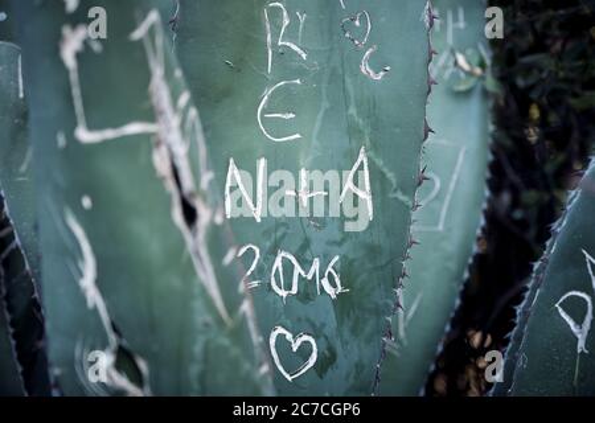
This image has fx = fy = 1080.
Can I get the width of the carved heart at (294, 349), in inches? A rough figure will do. I'd estimate 1 in.
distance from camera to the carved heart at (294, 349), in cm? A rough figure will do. About 61 cm from the camera.
